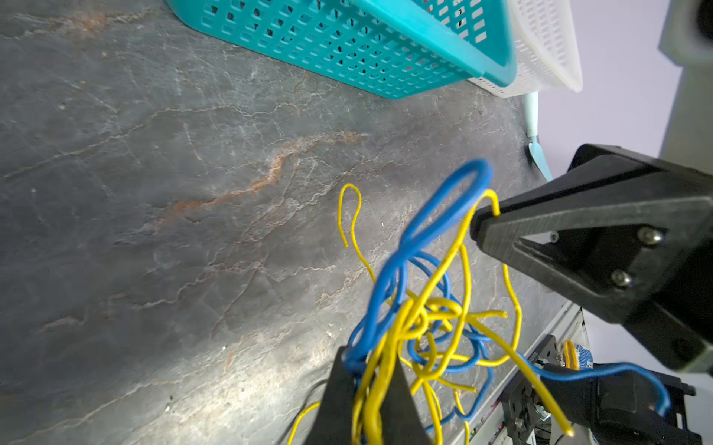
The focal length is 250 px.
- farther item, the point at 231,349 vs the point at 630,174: point at 231,349
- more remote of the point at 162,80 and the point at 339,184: point at 339,184
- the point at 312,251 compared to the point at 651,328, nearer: point at 651,328
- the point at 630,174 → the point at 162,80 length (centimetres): 24.7
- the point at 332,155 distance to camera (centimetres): 21.2
